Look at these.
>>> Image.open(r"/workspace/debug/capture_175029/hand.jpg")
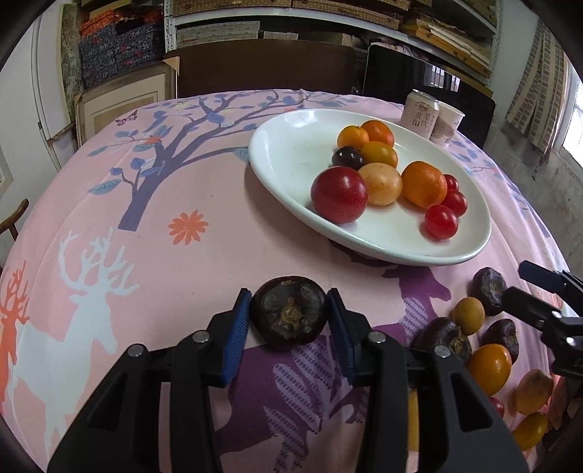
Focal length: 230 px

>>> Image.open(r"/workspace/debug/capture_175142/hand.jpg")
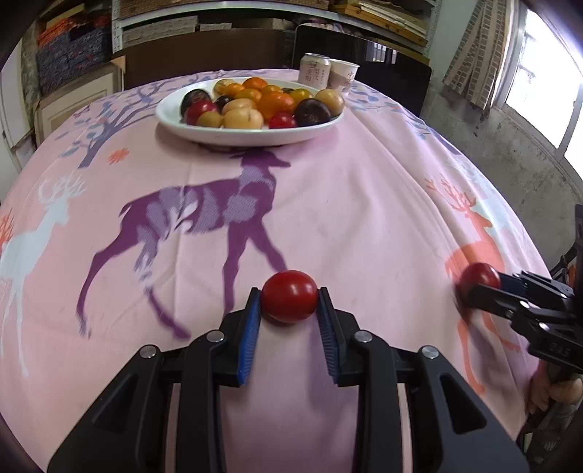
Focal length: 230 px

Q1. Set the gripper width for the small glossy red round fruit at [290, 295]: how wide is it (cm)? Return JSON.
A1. {"estimate_cm": 2.9}

